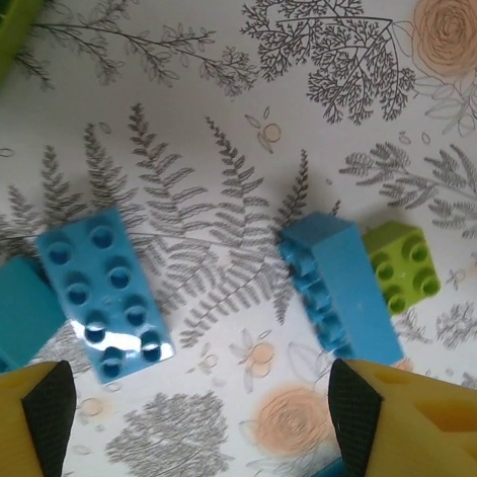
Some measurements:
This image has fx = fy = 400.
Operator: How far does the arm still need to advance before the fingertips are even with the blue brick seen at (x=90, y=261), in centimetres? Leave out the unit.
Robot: 5.5
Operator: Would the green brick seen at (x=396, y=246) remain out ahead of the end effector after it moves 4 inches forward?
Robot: no
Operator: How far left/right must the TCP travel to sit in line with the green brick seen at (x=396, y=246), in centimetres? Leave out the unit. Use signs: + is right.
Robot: +8.2
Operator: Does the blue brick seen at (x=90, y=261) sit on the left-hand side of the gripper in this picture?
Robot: yes
